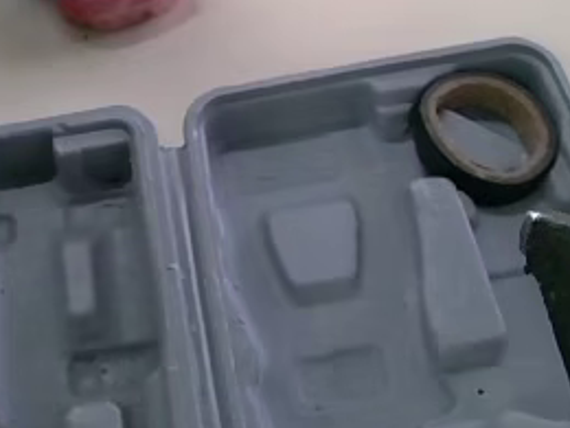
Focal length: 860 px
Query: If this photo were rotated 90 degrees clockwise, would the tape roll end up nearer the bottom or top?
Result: bottom
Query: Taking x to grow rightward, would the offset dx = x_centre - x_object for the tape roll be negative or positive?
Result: negative
